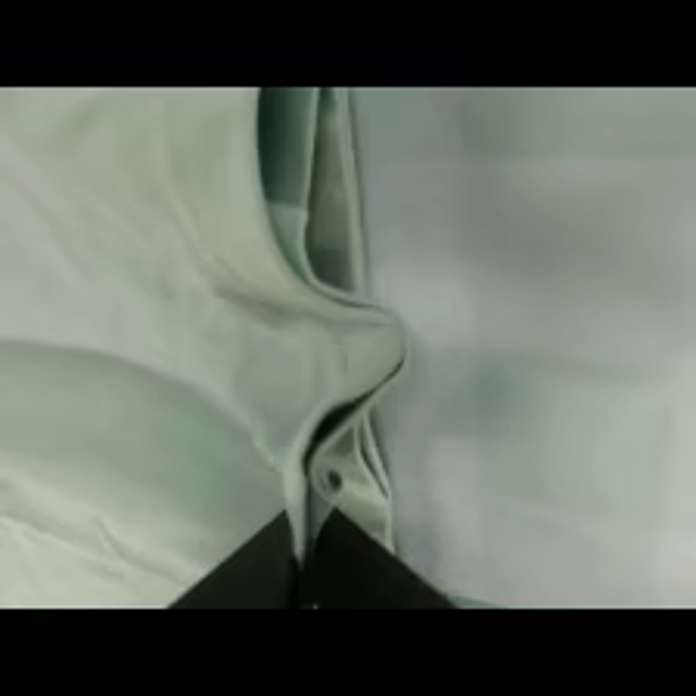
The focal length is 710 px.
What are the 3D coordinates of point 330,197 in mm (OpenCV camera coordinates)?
(7, -44, 164)

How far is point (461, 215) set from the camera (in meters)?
0.15

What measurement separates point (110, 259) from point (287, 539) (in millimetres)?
97

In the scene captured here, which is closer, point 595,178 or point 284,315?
point 595,178

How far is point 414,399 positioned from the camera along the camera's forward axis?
0.18 m

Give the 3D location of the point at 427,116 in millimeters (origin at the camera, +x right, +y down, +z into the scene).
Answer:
(25, -53, 140)

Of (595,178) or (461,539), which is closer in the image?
(595,178)

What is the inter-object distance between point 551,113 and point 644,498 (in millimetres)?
93

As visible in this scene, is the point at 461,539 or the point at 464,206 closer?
the point at 464,206

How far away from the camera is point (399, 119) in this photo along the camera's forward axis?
14.3 centimetres

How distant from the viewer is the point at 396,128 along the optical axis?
0.479 ft

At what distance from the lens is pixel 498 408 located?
174mm

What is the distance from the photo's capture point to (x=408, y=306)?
170 mm

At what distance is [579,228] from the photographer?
13.8 cm

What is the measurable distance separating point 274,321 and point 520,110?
0.269 ft

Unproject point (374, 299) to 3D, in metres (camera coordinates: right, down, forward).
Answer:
(0.018, -0.021, 0.173)

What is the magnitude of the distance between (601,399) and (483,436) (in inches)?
1.27

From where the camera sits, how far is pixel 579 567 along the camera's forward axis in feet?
0.63

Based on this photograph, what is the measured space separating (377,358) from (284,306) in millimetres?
28

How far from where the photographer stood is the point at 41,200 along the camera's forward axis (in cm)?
20.4

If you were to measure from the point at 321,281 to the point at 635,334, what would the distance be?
72 millimetres
